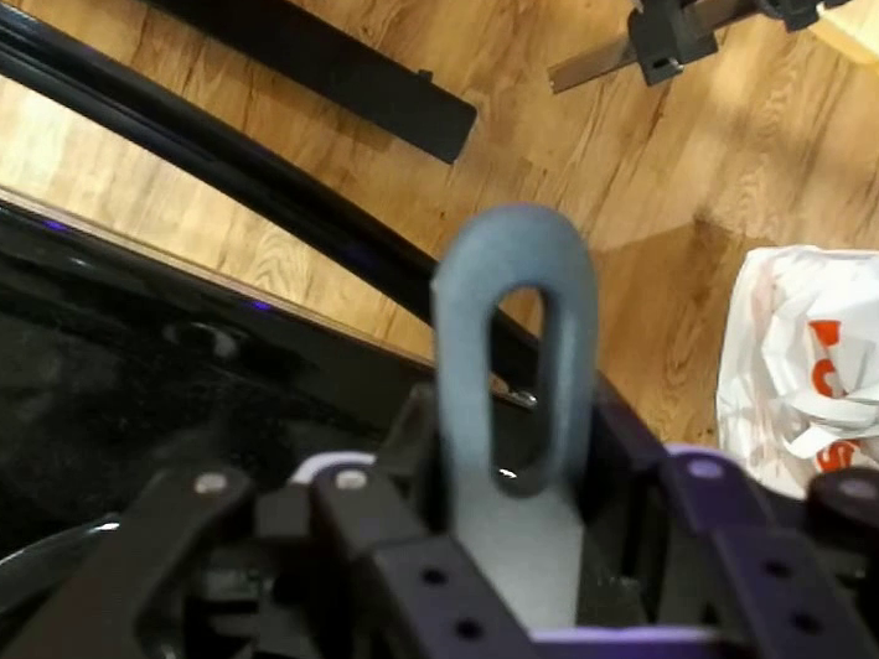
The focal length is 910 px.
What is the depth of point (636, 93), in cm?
132.3
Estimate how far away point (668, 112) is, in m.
1.34
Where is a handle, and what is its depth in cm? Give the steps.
Position in the image: (520, 561)
Edge pixels: (438, 420), (592, 416)
Size in the image = √((592 - 438)² + (420 - 416)²) = 154 px
Actual size ≈ 2.7 cm
Depth = focal length · actual size / size in the image = 910 · 2.7 / 154 = 16.0 cm
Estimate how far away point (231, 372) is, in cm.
27.3
